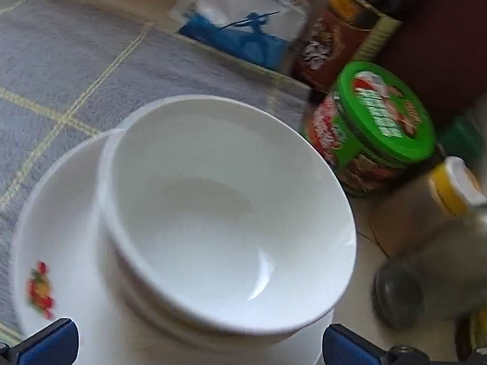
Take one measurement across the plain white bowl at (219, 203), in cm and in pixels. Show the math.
Actual span ≈ 10.4 cm
Edge pixels: (130, 116), (325, 314)
Span in pixels = √((325 - 130)² + (314 - 116)²) = 278 px
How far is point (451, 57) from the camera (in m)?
0.273
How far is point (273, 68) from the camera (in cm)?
34.9
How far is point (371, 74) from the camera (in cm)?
29.2
